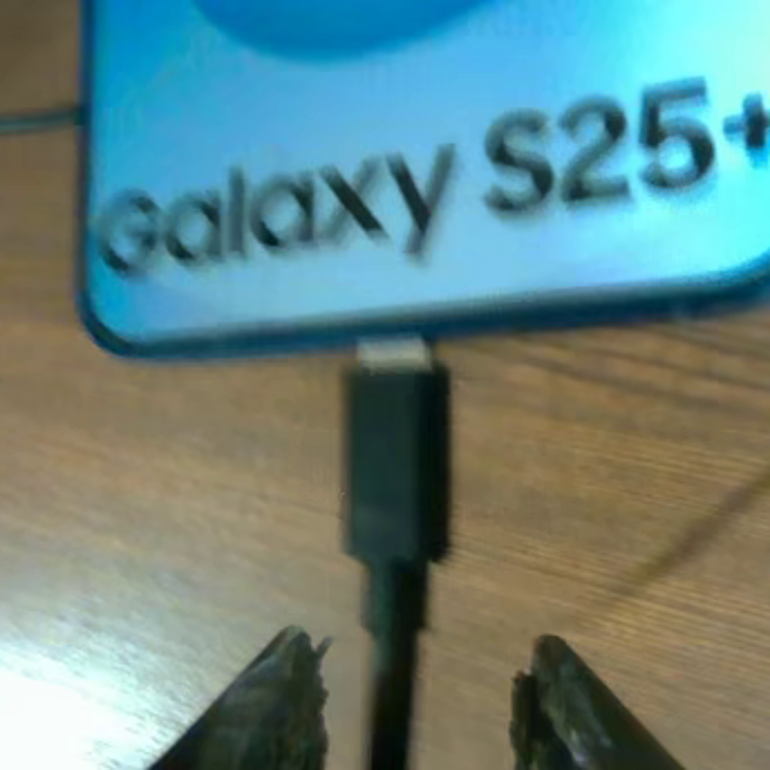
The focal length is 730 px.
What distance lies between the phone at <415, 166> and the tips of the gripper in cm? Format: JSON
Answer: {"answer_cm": 6.3}
